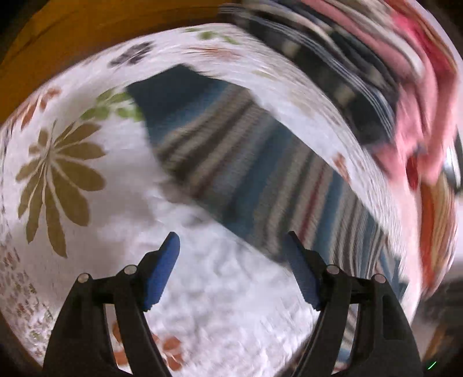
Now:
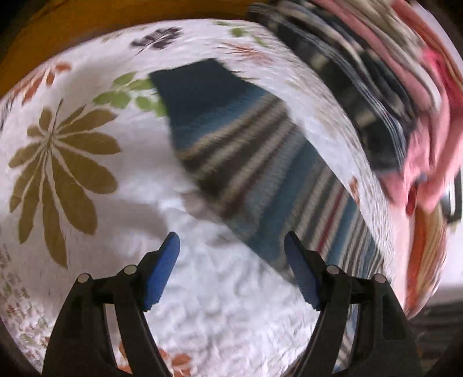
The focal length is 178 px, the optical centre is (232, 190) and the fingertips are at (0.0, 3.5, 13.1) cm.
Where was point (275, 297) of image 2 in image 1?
[260, 276]
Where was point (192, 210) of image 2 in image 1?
[169, 196]
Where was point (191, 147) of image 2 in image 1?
[164, 142]
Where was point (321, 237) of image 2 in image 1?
[306, 214]
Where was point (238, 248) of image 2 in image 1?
[213, 227]
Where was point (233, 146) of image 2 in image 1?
[201, 136]
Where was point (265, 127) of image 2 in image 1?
[231, 116]
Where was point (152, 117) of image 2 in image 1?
[131, 122]
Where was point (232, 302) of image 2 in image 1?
[214, 281]
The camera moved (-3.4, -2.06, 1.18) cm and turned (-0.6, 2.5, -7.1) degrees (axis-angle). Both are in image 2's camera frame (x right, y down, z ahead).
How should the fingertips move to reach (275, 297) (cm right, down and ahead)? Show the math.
In image 1: (260, 276)
Lens distortion: too large to triangulate
Depth ≈ 15.7 cm
Right of the camera ≈ 4.5 cm
Down from the camera ≈ 11.0 cm
Offset = (right, down, depth) − fingertips = (4.5, 11.0, 15.7) − (0.0, 3.5, 13.1) = (4.5, 7.5, 2.6) cm
Would closing now pinch that exact spot? no
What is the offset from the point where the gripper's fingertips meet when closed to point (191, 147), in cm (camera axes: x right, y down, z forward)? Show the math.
In image 1: (164, 142)
Lens distortion: too large to triangulate
Depth ≈ 15.4 cm
Right of the camera ≈ -3.7 cm
Down from the camera ≈ -3.9 cm
Offset = (right, down, depth) − fingertips = (-3.7, -3.9, 15.4) − (0.0, 3.5, 13.1) = (-3.7, -7.4, 2.3) cm
Would closing now pinch that exact spot? no
